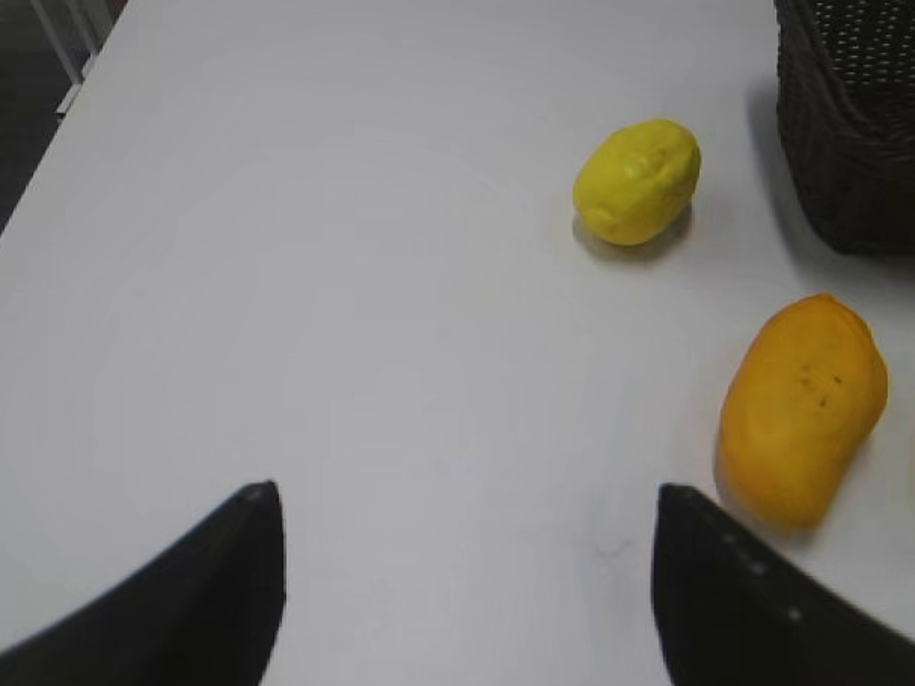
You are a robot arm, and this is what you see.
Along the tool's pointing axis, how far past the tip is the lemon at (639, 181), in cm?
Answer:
Around 31.3 centimetres to go.
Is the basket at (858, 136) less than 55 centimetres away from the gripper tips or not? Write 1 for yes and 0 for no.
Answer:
1
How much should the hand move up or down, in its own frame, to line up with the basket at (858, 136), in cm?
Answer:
The up/down offset of the basket at (858, 136) from the tool axis, in the gripper's frame, is 3.8 centimetres up.
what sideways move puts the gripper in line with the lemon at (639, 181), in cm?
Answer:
9.8 centimetres to the right to line up with the lemon at (639, 181).
